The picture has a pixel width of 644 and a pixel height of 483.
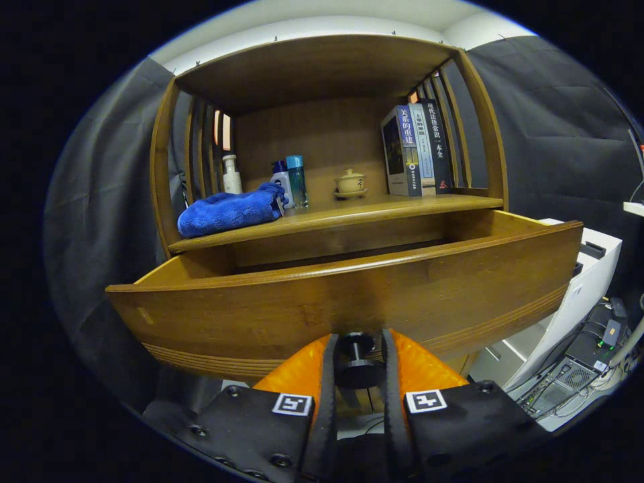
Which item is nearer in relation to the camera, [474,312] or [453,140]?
[474,312]

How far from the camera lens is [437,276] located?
0.132 m

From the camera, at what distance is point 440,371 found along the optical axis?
0.075m

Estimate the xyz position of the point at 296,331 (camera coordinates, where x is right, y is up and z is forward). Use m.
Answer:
(-0.021, -0.072, 0.145)

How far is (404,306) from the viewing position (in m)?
0.138

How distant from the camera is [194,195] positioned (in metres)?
0.412

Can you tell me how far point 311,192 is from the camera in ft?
2.162

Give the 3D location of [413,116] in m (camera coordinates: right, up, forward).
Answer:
(0.193, 0.336, 0.395)

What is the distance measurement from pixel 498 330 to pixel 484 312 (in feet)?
0.123

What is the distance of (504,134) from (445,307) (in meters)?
1.379

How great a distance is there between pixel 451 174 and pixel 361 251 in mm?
293

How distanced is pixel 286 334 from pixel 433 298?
0.111 m

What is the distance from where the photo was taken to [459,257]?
0.421 ft

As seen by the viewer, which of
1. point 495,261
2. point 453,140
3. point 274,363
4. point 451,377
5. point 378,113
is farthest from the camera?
point 378,113

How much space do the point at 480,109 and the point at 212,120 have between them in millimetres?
609

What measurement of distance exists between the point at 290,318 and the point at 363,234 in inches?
13.37

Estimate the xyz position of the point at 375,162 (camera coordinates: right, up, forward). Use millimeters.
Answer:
(155, 280, 622)

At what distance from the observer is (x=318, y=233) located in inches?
18.15

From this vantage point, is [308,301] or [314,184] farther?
[314,184]

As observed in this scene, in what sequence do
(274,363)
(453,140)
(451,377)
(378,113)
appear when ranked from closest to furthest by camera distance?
(451,377)
(274,363)
(453,140)
(378,113)

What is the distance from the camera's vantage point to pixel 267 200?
1.111ft

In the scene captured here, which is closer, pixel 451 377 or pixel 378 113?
pixel 451 377

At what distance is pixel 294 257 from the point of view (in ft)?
1.564
